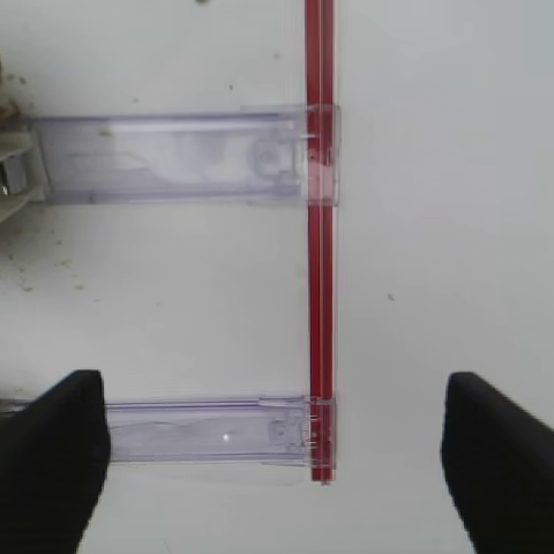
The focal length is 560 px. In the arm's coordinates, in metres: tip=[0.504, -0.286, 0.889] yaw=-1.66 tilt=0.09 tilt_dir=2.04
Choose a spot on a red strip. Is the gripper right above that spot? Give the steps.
Red strip: at (319, 231)
Where the gripper would land: (298, 216)
Gap right in the picture ≈ 0.009 m
Gap up in the picture ≈ -0.006 m
Picture right, in the arm's axes = (cos(yaw), sin(yaw)) = (cos(-1.66), sin(-1.66)) = (-0.089, -0.996)
Picture up, in the arm's axes = (-sin(yaw), cos(yaw)) = (0.996, -0.089)
Move = gap right * picture right + gap up * picture up = 0.009 * (-0.089, -0.996) + (-0.006) * (0.996, -0.089) = (-0.007, -0.008) m
New position = tip + move = (0.504, -0.286) + (-0.007, -0.008) = (0.497, -0.294) m
Distance to move = sqrt((-0.007)^2 + (-0.008)^2) = 0.011 m
Lined up (within 0.02 m)? 0.011 < 0.02, so yes
